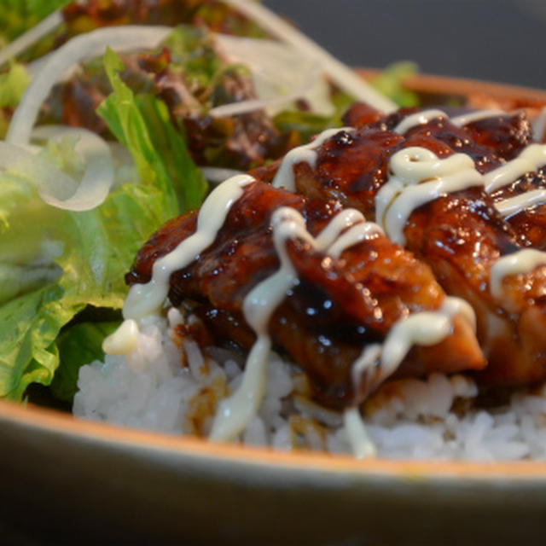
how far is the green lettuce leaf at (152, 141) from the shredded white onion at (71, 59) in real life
32 mm
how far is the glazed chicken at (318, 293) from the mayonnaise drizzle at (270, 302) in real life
8 mm
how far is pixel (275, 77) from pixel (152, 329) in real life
143 mm
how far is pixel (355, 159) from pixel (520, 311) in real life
44 mm
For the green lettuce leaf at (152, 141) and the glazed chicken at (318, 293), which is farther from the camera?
the green lettuce leaf
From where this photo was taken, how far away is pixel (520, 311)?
186 mm
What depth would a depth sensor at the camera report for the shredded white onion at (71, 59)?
274 mm
